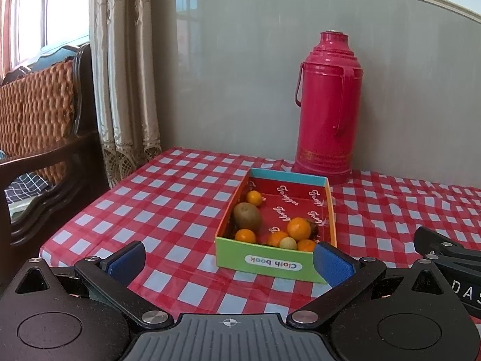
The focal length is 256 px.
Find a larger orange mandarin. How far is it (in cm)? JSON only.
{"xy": [298, 228], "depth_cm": 37.5}
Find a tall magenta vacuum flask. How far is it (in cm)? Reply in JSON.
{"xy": [327, 109], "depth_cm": 51.4}
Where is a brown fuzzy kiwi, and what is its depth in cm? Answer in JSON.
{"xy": [248, 216], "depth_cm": 40.1}
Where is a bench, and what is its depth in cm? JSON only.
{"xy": [42, 111], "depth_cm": 82.0}
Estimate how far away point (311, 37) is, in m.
0.590
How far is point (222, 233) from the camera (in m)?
0.370
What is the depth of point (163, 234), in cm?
42.9
